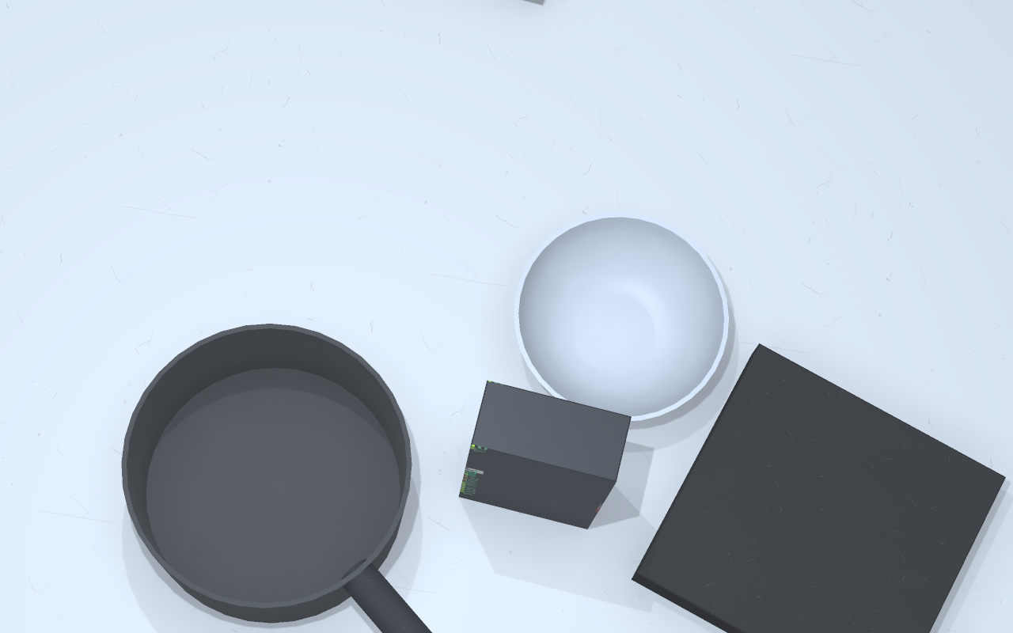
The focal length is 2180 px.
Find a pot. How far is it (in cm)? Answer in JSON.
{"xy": [271, 476], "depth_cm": 137.3}
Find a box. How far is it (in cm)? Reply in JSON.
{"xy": [544, 455], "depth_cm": 122.1}
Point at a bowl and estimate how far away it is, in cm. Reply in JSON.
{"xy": [621, 315], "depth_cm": 141.4}
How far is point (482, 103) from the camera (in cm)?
144.9
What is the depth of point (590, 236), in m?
1.399
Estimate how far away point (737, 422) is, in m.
1.373
